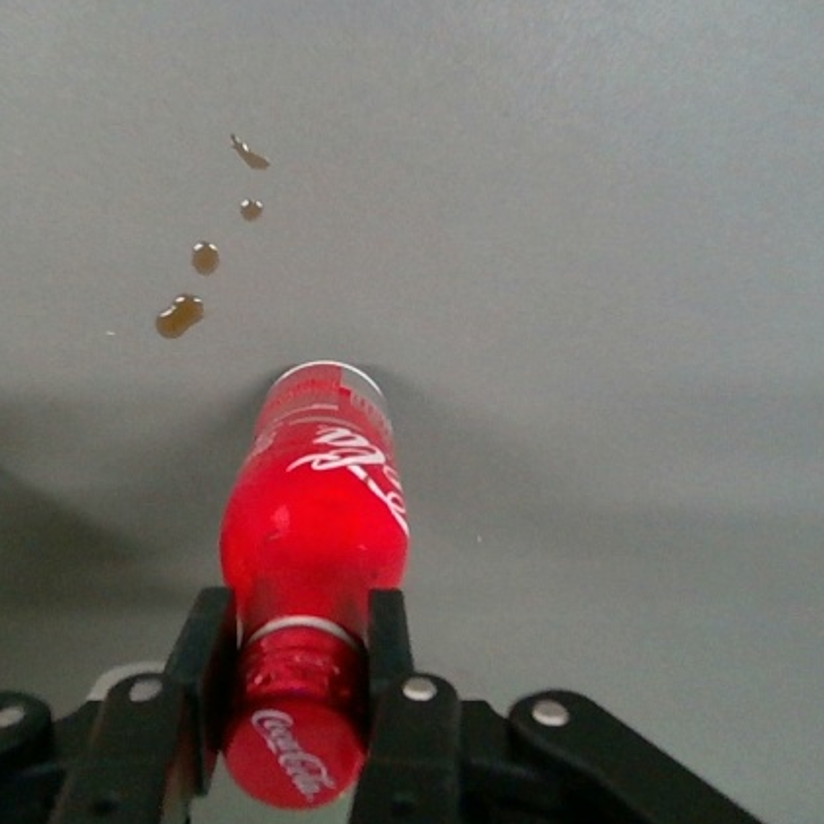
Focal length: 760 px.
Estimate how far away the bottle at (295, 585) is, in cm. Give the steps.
Real span: about 4.2 cm
Edges: (228, 585), (398, 585)
Apparent span = 398 - 228 = 170 px
Distance = focal length * real span / apparent span = 760 * 4.2 / 170 = 18.8 cm
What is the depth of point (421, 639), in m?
0.367
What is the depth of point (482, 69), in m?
0.296
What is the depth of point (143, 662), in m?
0.366
